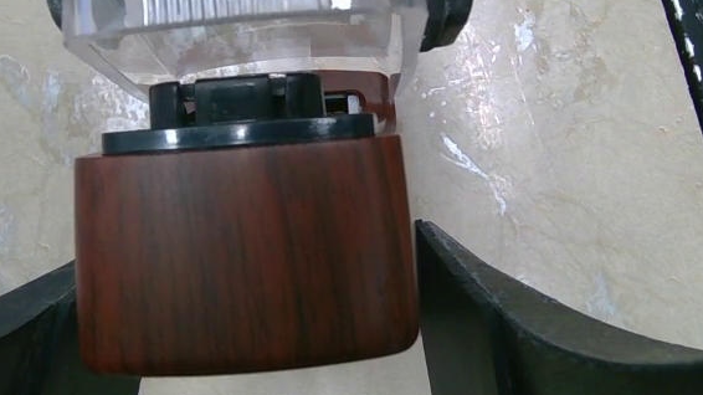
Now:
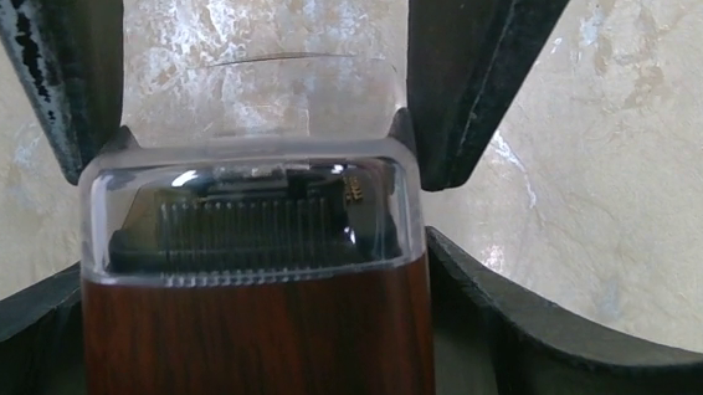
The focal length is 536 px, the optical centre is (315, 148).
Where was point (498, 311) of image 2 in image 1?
on the gripper
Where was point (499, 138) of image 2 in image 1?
[458, 148]
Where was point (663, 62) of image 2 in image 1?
[602, 52]
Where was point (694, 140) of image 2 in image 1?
[650, 121]
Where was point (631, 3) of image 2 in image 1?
[559, 2]
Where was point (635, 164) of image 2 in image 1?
[597, 154]
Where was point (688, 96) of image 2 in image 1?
[634, 80]
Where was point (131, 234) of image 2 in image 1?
moved
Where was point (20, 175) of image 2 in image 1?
out of view
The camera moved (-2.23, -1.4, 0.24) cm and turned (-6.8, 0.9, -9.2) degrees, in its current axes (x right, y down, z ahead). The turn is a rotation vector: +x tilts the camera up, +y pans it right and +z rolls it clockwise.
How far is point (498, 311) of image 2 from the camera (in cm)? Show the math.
Match in image 1: it moves with the camera, so can't triangulate
Depth by eye ≈ 8.6 cm
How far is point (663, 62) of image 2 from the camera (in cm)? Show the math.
Match in image 1: (602, 52)
Lens distortion: small
Without the rotation = (602, 52) rotated by (6.8, -0.9, 9.2) degrees = (615, 34)
Disparity in x = 615 - 663 = -48 px
Pixels from centre = 615 - 315 = 300 px
Depth = (focal length · move right - pixels from centre · move ahead) / disparity = (536 · (-2.23) - 300 · 0.24) / (-48) = (-1195.28 - 72) / (-48) = -1267.28 / (-48) = 26.4 cm
